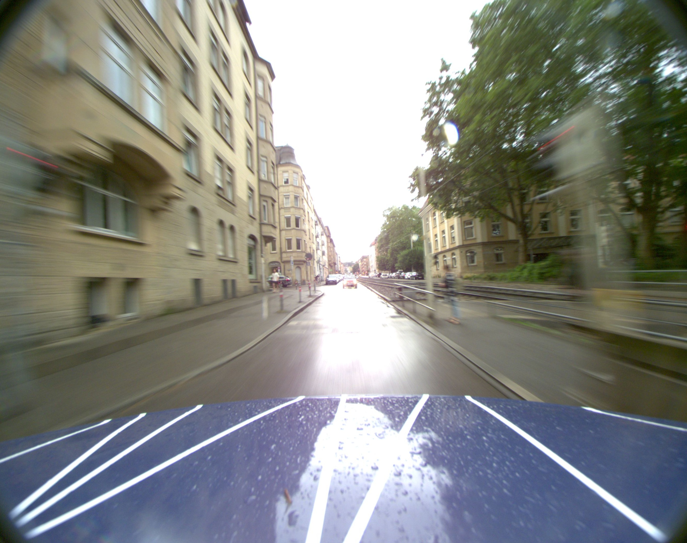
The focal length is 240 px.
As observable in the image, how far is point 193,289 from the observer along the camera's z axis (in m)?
10.3

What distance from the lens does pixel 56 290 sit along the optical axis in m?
5.36

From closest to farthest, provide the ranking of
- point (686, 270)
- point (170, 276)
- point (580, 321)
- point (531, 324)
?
point (580, 321)
point (531, 324)
point (170, 276)
point (686, 270)

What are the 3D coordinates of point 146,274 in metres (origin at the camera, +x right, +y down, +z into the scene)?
(-6.41, -0.01, 7.79)

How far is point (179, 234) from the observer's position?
9.43m

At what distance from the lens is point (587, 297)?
299 cm

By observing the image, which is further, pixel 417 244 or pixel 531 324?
pixel 417 244

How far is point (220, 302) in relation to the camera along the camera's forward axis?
12028mm

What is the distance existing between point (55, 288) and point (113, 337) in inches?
69.3

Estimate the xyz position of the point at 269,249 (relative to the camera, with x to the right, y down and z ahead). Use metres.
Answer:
(-10.97, -3.59, 35.21)

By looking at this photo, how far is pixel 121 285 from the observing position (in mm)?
7245

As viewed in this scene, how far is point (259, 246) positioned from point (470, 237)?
31.4 metres

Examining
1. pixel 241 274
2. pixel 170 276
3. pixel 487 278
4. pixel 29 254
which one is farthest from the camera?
pixel 487 278

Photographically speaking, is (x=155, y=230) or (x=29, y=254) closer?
(x=29, y=254)

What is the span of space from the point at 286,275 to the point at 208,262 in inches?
939

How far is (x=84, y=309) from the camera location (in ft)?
21.2

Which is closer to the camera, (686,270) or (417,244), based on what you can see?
(686,270)

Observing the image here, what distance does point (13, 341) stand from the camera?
4588 millimetres

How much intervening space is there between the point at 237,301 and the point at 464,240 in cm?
3228

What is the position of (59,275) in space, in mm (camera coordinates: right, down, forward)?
(-6436, 21, 5439)

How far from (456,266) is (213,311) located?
119 ft

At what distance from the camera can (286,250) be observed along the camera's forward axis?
3475 centimetres

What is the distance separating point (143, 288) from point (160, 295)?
652mm
